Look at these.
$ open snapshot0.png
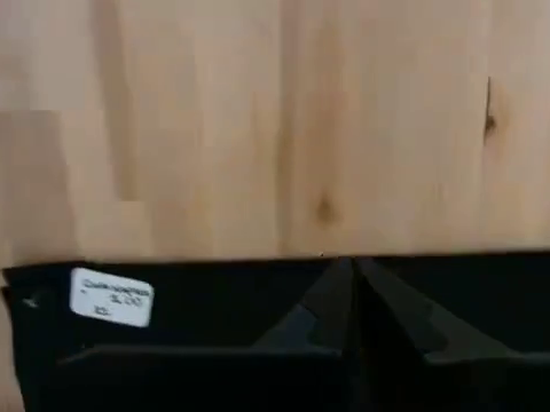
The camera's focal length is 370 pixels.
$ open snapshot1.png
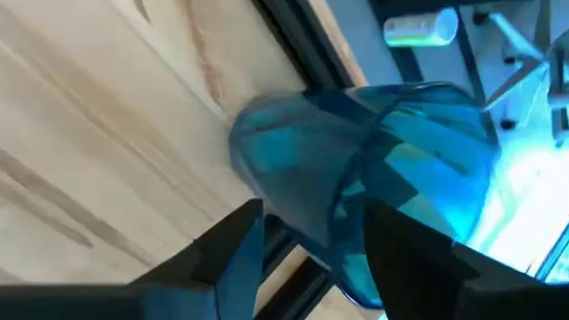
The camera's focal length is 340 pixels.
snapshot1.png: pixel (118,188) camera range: 186 mm
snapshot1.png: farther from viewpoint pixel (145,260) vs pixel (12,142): Pixel (145,260)
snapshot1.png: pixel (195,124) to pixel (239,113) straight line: 29 mm
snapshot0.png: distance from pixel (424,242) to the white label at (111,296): 215 mm
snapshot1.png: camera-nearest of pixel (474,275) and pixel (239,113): Pixel (474,275)
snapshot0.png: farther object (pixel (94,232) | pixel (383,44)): Pixel (94,232)
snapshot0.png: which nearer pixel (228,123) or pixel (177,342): Pixel (228,123)
